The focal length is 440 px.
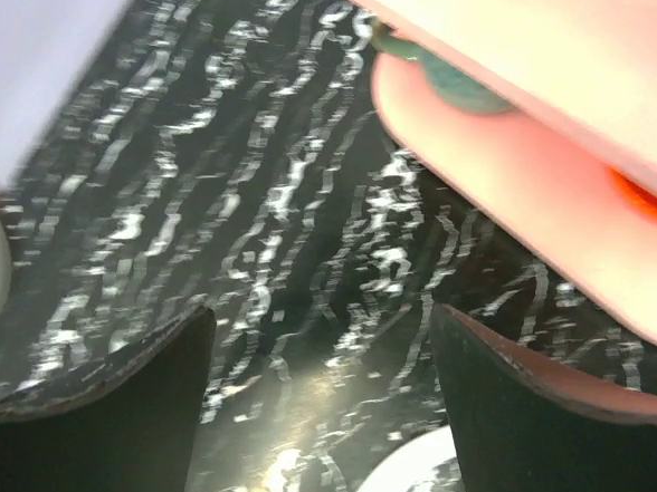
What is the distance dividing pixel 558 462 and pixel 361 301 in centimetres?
31.5

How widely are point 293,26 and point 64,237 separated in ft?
1.214

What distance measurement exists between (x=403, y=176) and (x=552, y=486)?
0.352 m

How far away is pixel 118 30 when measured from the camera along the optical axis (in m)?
0.611

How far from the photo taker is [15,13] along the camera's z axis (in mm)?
550

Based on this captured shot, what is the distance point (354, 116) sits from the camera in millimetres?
440

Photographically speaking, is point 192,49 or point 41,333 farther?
point 192,49

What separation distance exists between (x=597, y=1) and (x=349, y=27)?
336 mm

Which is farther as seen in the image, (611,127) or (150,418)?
(611,127)

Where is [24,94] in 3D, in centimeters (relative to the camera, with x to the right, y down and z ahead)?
(-41.7, -20.8, 59.1)

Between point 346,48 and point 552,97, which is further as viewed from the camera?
point 346,48

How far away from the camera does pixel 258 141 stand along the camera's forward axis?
1.543ft

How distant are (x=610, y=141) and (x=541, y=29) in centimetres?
5.9

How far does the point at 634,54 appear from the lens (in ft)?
0.569

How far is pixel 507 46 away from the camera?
0.193 meters

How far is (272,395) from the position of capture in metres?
0.378

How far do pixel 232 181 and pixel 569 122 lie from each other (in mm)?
349

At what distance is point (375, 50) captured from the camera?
1.501ft

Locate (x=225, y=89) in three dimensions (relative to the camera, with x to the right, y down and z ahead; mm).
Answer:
(-120, -182, 509)

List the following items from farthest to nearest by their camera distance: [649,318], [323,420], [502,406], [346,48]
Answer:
1. [346,48]
2. [323,420]
3. [649,318]
4. [502,406]

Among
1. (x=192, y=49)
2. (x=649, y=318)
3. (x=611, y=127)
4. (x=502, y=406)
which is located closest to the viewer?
(x=502, y=406)

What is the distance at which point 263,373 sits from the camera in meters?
0.388

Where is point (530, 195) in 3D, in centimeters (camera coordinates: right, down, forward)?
(15.3, -3.8, 33.3)
